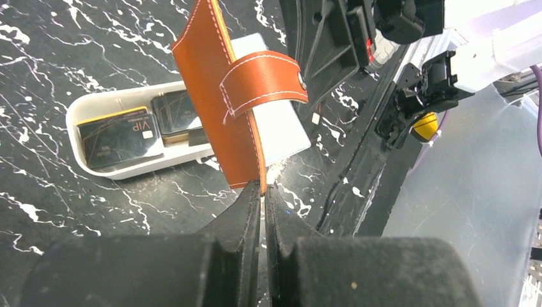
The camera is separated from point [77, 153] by 0.318 meters.
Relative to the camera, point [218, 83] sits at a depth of 0.135 meters.
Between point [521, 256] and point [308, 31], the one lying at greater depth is point [521, 256].
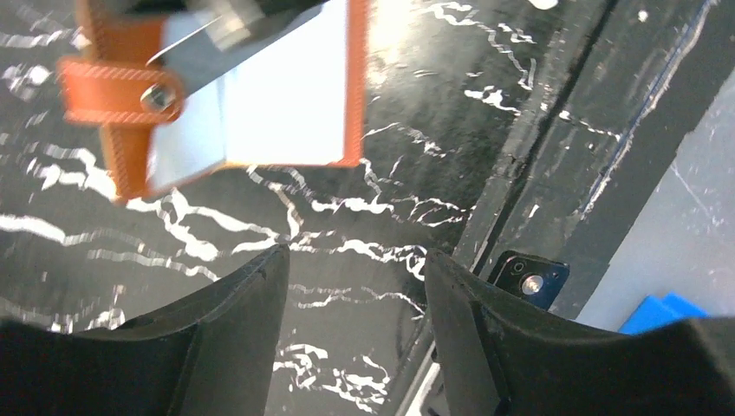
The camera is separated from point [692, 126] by 0.293 meters.
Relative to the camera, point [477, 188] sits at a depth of 0.279 meters.
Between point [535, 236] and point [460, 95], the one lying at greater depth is point [535, 236].
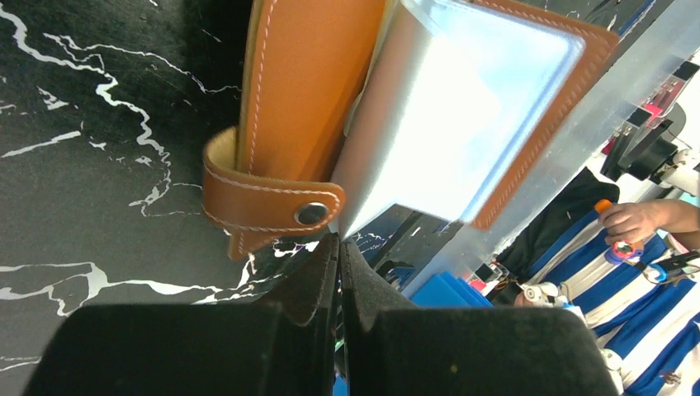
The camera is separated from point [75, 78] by 0.086 meters.
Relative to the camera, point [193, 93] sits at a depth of 0.107 meters.
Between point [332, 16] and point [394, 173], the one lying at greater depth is point [394, 173].
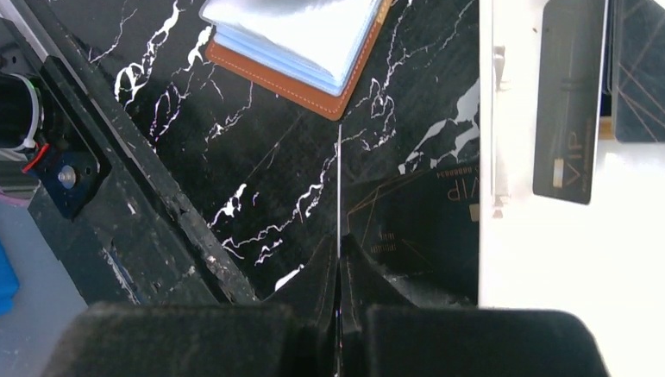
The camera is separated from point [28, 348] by 0.371 meters.
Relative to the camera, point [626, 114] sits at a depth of 0.111 meters.
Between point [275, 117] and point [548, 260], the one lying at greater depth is point [275, 117].
